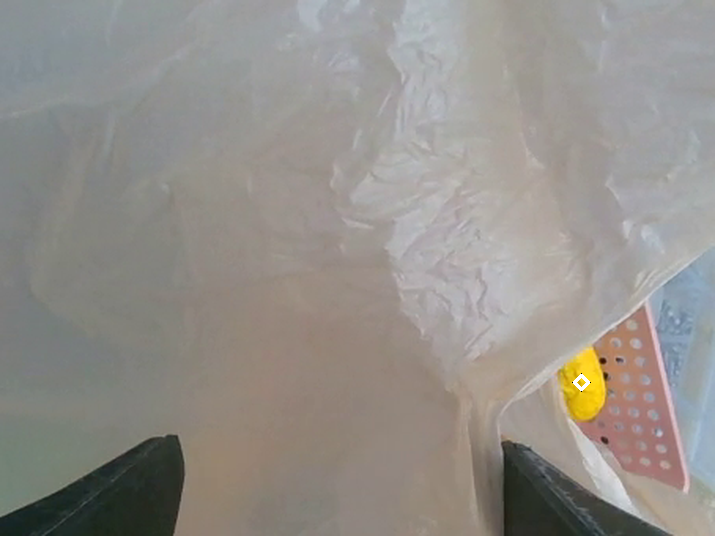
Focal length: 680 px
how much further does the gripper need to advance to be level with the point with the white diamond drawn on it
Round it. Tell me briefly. Roughly 9 in.
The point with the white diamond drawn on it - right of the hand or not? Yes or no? Yes.
